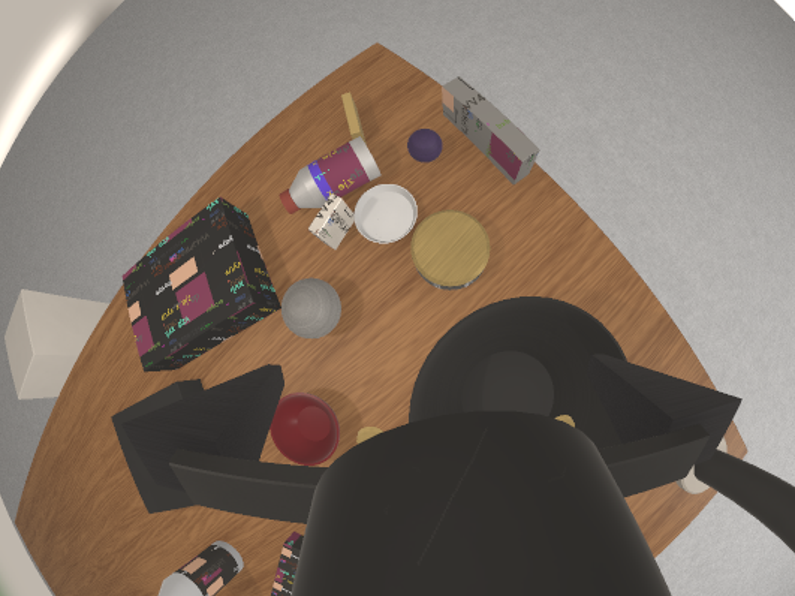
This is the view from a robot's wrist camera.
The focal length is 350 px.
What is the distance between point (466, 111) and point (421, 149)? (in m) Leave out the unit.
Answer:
0.070
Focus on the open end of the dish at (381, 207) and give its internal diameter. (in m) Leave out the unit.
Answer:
0.073
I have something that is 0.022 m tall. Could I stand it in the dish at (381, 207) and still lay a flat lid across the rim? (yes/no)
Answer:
No.
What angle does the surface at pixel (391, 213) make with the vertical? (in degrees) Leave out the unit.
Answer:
90
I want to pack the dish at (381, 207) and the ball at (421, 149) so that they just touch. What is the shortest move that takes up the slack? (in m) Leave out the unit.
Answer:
0.039
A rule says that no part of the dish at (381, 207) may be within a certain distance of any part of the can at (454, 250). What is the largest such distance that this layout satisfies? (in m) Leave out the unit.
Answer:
0.008
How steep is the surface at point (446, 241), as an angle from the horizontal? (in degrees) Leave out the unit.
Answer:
0
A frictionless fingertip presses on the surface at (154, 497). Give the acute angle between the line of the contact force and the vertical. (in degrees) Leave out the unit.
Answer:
0
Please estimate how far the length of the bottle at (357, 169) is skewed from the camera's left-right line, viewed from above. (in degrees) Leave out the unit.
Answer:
27
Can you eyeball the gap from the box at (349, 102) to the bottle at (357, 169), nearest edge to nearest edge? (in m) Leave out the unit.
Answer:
0.007
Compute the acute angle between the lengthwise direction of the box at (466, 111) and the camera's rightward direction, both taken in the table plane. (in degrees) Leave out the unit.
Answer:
53
